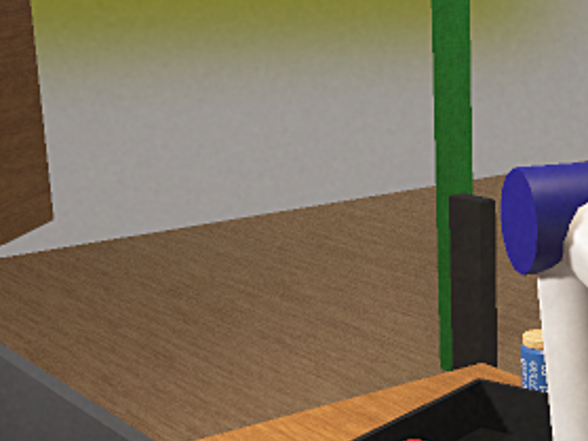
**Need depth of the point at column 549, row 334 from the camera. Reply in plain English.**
The point at column 549, row 334 has a depth from the camera of 4.1 feet.

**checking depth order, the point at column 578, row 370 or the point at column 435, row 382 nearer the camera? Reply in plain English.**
Of the two, the point at column 578, row 370 and the point at column 435, row 382, the one nearest the camera is the point at column 578, row 370.

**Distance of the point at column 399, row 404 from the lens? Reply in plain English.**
The estimated depth of the point at column 399, row 404 from the camera is 6.6 feet.

